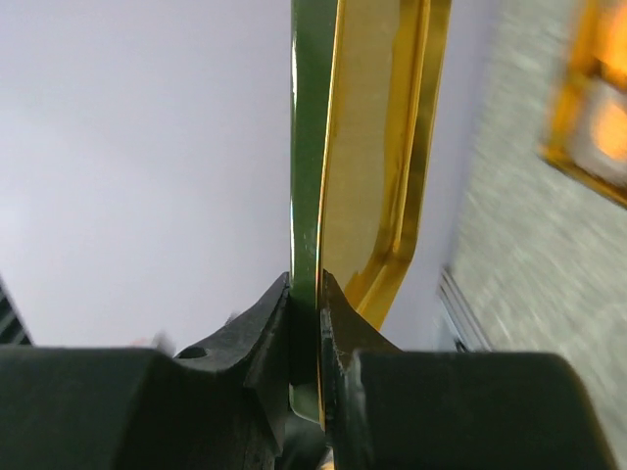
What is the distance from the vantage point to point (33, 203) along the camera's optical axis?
0.632 meters

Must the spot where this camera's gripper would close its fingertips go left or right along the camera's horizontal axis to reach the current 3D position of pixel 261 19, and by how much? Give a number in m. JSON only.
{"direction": "left", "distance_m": 0.077}

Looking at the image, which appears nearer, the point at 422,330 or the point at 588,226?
the point at 588,226

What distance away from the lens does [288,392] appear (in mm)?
121

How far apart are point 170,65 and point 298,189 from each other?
0.533 metres

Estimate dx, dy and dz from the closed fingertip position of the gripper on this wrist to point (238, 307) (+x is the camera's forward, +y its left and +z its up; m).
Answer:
(0.634, 0.162, -0.134)

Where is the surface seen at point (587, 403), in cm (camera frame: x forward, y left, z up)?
(3.1, -2.1, -1.4)

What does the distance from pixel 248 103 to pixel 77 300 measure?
0.519 metres

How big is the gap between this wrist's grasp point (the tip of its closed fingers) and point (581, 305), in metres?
0.377

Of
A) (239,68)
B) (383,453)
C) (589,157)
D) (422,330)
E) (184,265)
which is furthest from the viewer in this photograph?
(422,330)

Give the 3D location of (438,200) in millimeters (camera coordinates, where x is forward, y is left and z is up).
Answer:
(688, -210, 59)

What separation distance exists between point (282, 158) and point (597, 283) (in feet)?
1.484

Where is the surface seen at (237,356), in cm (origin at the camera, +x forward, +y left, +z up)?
(7.0, 1.5, -2.3)

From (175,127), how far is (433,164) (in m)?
0.419

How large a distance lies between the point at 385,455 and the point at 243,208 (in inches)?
25.82

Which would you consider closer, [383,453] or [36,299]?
[383,453]

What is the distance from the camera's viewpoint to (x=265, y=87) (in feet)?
1.870

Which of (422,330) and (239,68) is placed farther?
(422,330)

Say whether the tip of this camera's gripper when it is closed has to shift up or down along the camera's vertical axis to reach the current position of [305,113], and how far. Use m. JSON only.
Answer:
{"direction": "up", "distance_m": 0.050}

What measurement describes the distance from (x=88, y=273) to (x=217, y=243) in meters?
0.256

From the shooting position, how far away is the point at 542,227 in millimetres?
457

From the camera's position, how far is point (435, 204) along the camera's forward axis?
692 millimetres

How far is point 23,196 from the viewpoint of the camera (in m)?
0.624

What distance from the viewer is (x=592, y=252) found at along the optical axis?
1.245 ft

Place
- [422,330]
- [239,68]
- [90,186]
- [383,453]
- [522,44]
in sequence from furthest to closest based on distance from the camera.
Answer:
[422,330], [90,186], [239,68], [522,44], [383,453]

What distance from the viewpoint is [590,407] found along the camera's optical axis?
0.030 m

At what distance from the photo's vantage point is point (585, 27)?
0.314m
